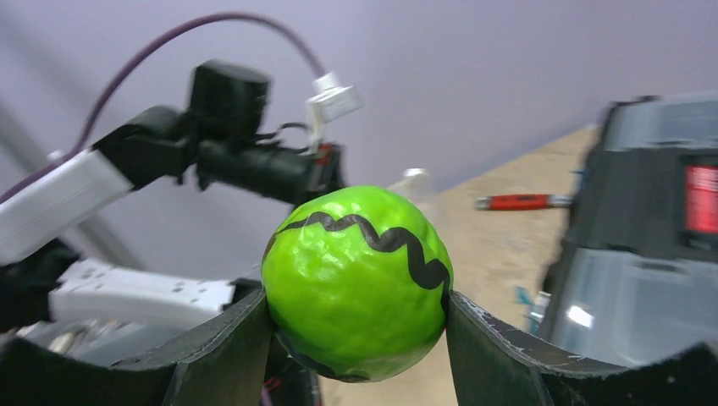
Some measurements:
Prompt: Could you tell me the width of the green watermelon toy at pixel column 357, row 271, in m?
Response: 0.067

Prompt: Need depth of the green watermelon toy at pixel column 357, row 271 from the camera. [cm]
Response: 11.9

